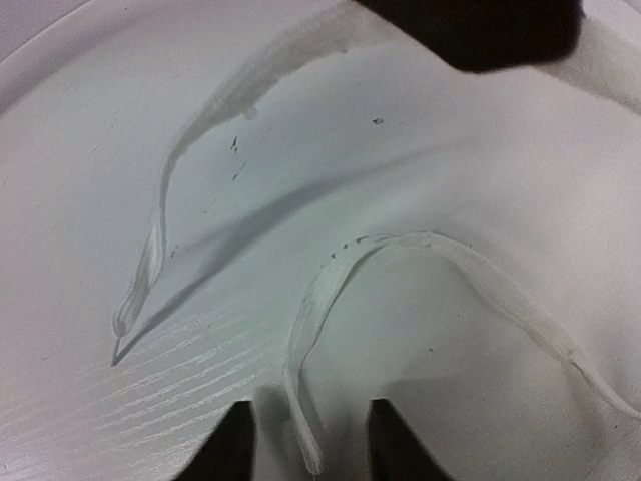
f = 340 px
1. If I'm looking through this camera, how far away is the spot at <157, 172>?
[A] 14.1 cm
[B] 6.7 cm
[A]
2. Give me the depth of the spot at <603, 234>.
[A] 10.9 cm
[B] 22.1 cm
[A]
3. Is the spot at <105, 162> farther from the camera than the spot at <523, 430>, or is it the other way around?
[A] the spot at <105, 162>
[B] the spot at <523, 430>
[A]
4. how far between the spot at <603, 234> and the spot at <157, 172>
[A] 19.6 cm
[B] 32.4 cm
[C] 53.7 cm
[A]
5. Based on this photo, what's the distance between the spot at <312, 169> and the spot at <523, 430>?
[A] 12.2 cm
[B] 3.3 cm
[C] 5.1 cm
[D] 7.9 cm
[A]
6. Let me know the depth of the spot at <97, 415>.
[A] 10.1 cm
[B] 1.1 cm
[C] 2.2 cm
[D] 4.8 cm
[A]
